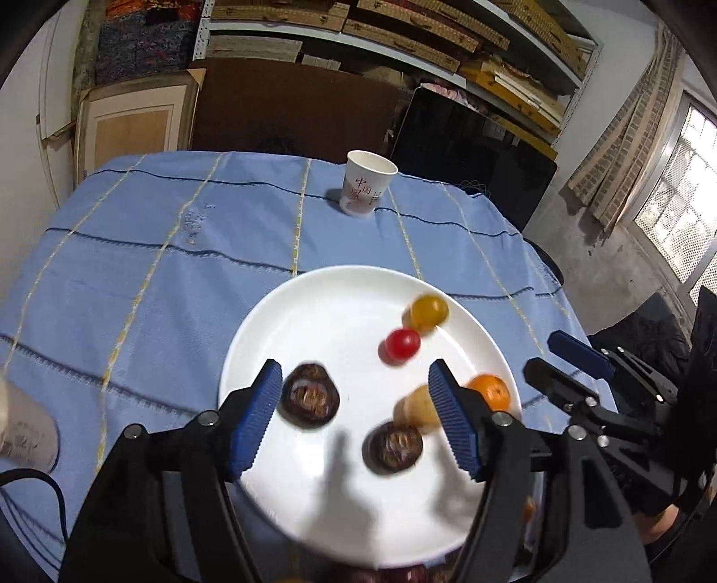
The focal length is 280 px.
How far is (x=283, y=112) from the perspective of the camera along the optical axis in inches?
35.66

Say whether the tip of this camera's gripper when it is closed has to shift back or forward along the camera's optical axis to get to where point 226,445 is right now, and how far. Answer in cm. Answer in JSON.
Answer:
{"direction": "back", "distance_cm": 6.5}

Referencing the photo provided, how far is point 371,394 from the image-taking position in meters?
0.215

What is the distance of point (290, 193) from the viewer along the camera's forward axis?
380 mm

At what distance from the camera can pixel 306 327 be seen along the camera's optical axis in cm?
22.8

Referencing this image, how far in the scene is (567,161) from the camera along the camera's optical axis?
1.129 meters

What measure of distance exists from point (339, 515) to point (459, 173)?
1.349 m

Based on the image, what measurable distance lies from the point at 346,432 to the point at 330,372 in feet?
0.164

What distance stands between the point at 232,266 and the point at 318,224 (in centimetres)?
13.5

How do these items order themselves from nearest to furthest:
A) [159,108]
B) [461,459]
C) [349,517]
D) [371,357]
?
1. [461,459]
2. [349,517]
3. [371,357]
4. [159,108]

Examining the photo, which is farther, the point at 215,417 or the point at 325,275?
the point at 325,275

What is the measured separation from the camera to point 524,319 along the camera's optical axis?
33.9 cm

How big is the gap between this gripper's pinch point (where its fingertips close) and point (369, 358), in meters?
0.108

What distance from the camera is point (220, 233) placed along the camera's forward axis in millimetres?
286

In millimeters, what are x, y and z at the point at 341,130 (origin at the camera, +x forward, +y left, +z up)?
(1015, 55, 696)

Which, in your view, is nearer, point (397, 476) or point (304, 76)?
point (397, 476)

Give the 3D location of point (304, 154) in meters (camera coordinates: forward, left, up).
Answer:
(1.056, 0.215, 0.601)

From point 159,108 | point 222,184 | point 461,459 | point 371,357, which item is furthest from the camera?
point 159,108

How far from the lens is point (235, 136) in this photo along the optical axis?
3.003ft

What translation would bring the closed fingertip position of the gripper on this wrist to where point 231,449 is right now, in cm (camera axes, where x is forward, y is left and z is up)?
(-6.6, 3.5, -0.9)

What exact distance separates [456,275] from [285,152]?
3.190ft

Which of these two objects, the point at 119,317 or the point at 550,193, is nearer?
the point at 119,317

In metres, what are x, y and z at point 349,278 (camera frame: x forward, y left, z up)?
(0.258, 0.004, 0.016)

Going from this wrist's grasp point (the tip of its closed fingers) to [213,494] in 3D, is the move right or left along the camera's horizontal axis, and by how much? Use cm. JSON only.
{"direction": "left", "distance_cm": 3.2}

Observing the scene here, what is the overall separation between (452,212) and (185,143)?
1014 mm

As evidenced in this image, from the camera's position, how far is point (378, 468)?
172 millimetres

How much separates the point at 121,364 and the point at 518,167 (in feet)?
5.375
